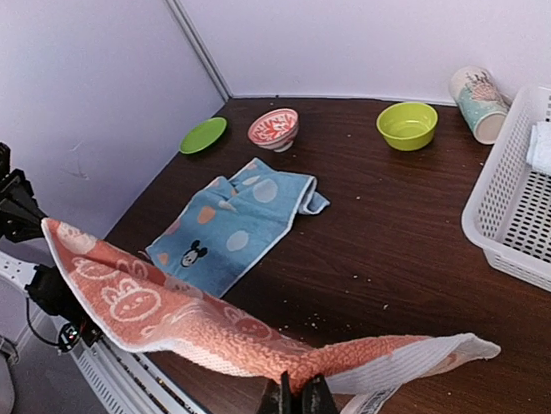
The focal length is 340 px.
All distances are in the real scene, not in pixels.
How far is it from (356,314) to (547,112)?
17.95 inches

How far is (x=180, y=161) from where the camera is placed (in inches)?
35.59

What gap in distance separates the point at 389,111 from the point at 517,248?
351 mm

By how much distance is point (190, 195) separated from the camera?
77.2 cm

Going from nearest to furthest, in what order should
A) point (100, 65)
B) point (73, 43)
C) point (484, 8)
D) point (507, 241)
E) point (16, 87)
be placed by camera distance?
point (507, 241) → point (484, 8) → point (16, 87) → point (73, 43) → point (100, 65)

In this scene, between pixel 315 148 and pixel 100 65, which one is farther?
pixel 100 65

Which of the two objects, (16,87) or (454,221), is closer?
(454,221)

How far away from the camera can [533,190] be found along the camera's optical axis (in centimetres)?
41.3

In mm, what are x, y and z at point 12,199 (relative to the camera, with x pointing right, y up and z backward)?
(-335, 9, -342)

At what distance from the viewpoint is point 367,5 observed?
1.921 feet

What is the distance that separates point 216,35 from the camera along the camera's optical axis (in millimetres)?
900

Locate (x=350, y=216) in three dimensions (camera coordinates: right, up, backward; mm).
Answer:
(122, -16, -545)

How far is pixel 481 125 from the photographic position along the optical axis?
484 mm

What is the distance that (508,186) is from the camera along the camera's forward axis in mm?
403

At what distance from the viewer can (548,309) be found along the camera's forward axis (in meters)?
0.31

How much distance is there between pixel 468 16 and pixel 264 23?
19.44 inches

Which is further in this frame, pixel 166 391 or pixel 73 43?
pixel 73 43

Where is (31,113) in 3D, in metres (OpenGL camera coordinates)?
(-0.589, 0.221, -0.650)

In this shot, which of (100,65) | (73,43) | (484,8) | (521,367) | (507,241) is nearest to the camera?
(521,367)

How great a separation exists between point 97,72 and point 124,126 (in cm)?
17.1

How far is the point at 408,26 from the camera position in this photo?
570 millimetres

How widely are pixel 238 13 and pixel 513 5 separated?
25.73 inches

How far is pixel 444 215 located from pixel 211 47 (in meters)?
0.83
